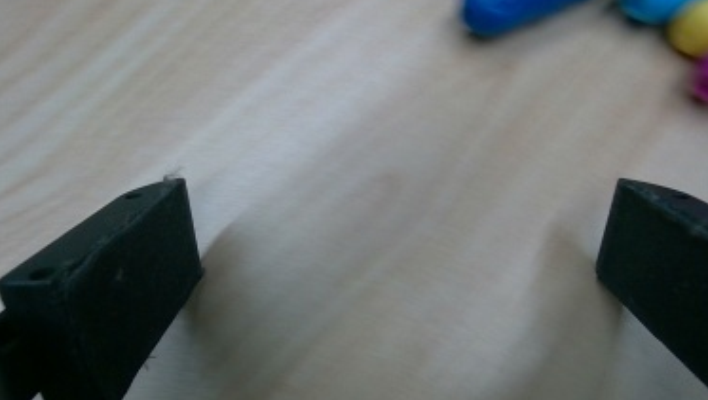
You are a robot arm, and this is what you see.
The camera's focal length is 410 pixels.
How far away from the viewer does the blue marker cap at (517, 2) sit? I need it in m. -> 0.109
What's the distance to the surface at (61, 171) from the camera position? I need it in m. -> 0.106
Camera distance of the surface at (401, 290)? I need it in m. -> 0.092
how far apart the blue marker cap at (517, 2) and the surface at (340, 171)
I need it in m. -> 0.066
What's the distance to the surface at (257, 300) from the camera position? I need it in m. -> 0.093
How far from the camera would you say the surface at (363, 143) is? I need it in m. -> 0.107
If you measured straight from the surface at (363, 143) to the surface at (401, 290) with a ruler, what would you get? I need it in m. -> 0.039
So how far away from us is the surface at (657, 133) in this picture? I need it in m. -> 0.106
